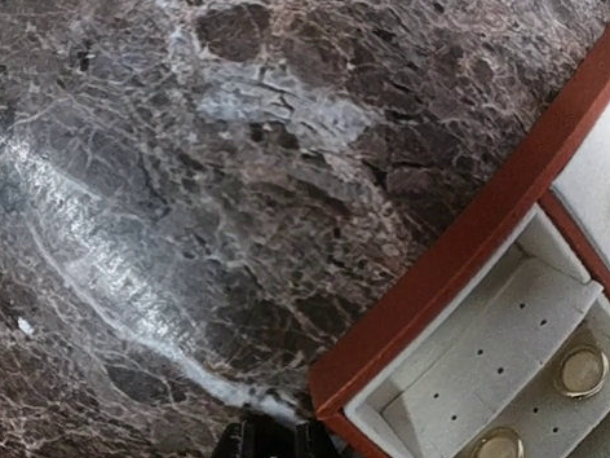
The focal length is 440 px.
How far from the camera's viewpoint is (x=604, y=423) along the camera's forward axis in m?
0.09

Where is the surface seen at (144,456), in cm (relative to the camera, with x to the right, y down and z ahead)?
(-3.9, 5.7, 9.5)

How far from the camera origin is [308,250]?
9.7cm

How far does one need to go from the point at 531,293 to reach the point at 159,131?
0.09 meters

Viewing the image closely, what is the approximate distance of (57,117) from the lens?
9.2cm

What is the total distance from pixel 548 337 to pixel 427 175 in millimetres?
45

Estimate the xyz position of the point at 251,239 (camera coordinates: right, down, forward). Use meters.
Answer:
(-0.012, 0.002, 0.096)

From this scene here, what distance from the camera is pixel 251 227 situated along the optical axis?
0.316 feet

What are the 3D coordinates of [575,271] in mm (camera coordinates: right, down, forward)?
(56, 9, 80)

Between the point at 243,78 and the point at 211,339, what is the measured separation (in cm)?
5.9

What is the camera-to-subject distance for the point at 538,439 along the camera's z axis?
85 millimetres

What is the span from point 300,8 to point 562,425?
11.4 centimetres

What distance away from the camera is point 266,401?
0.319ft

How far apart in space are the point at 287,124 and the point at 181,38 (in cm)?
3.3

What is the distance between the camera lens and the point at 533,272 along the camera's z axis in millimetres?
91

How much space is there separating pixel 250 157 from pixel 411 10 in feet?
0.18

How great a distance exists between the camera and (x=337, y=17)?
0.10 metres

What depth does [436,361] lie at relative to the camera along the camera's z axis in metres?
0.10
